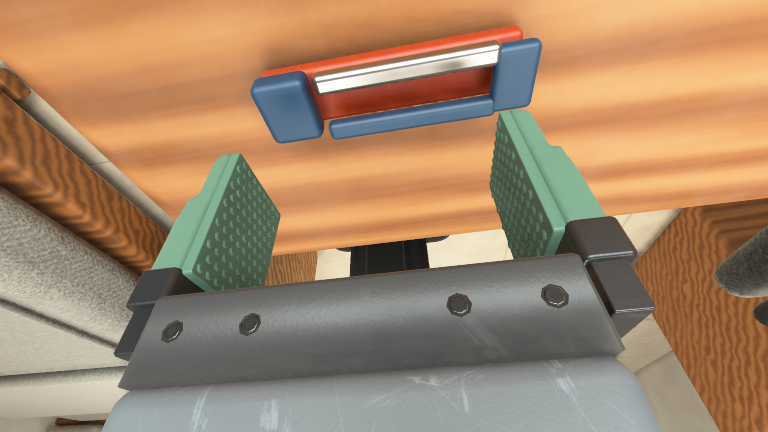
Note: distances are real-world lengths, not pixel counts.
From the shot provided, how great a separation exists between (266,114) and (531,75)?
128mm

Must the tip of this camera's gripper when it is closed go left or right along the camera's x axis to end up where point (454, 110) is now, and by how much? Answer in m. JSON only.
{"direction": "right", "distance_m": 0.039}

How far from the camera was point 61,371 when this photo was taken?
1.433m

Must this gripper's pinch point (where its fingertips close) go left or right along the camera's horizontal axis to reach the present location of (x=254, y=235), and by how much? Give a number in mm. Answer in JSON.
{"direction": "left", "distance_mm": 46}

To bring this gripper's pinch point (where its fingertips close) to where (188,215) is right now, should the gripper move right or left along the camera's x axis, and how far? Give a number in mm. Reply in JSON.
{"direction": "left", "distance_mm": 58}

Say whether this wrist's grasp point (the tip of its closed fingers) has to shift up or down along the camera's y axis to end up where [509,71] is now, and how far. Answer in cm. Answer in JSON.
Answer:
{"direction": "up", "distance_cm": 4.7}

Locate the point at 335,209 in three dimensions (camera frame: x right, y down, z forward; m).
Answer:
(-0.038, -0.005, 0.253)

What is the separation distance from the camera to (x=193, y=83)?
0.561 feet

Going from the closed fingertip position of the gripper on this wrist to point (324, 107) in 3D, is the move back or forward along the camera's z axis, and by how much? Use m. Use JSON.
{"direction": "forward", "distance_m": 0.043}

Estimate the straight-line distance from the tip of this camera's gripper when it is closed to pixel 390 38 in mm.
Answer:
74

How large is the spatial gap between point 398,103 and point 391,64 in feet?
0.105

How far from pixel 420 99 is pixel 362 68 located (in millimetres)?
41

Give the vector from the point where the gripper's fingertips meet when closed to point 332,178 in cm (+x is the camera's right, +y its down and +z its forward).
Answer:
(-3.2, -0.8, 9.7)

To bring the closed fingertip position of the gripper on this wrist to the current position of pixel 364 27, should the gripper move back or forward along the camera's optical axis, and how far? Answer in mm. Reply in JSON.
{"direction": "forward", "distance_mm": 22}

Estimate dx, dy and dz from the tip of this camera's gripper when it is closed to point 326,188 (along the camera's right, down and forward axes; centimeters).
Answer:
(-3.8, -0.2, 10.5)

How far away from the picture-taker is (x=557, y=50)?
0.163 m

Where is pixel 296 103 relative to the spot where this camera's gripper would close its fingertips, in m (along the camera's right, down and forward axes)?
(-0.038, -0.036, 0.025)

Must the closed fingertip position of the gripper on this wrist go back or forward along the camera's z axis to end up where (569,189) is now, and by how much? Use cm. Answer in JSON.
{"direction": "back", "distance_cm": 4.7}

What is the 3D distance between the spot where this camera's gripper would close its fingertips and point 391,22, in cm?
7.6

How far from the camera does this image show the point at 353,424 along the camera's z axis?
0.051 m
